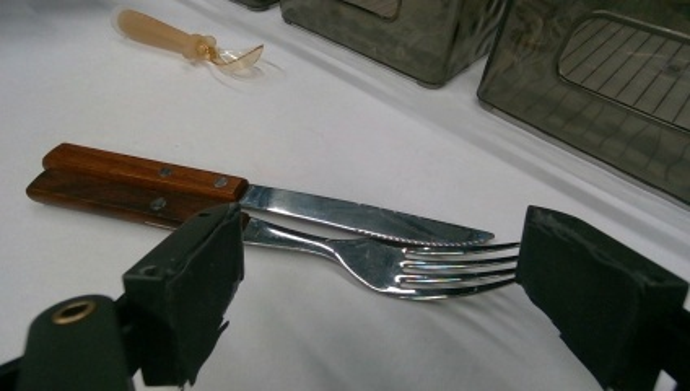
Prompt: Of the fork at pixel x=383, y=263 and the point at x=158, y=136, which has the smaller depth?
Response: The fork at pixel x=383, y=263

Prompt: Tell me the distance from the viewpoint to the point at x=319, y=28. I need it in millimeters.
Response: Roughly 254 mm

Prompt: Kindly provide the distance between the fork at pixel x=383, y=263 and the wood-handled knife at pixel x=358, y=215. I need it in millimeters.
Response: Roughly 23 mm

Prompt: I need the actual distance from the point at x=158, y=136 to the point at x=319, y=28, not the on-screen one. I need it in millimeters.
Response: Roughly 137 mm

